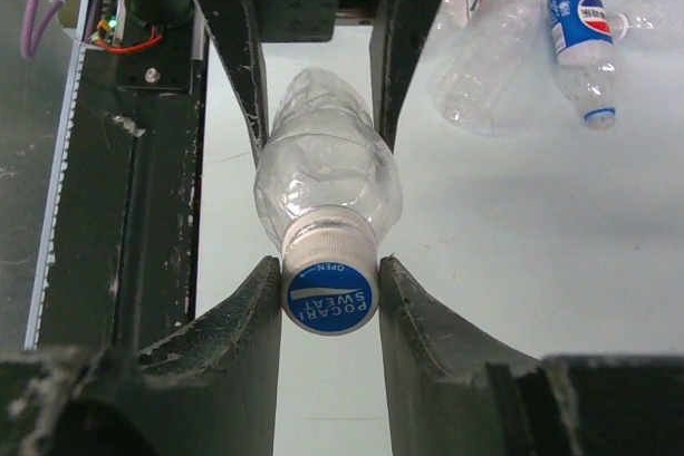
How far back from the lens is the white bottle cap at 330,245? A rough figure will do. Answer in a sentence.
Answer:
The image puts the white bottle cap at 330,245 at a depth of 14 centimeters.
